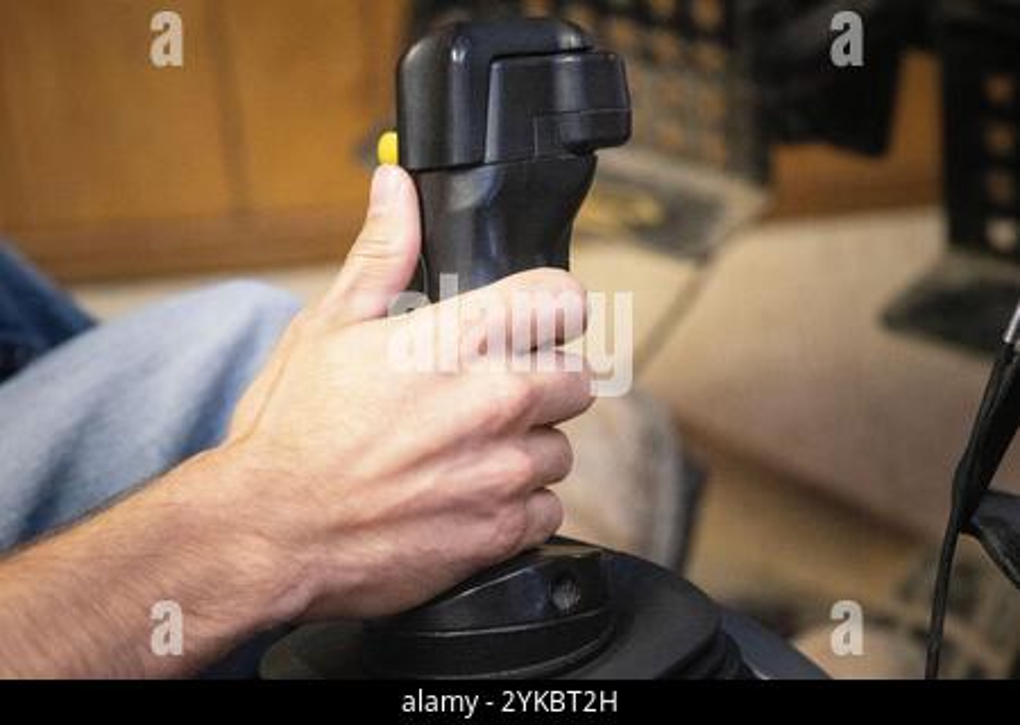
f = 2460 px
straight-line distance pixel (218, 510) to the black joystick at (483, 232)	12.4 cm
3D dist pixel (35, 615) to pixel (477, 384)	15.7 cm
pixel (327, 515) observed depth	79.4 cm
